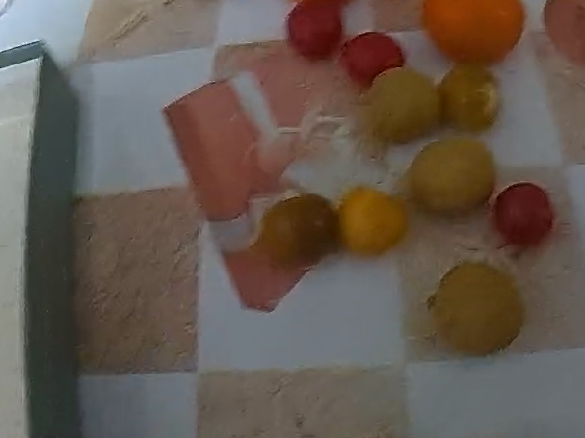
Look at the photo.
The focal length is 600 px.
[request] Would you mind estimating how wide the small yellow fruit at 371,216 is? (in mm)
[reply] Approx. 20 millimetres.
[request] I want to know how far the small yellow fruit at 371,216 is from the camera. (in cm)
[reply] Approx. 17.4 centimetres.
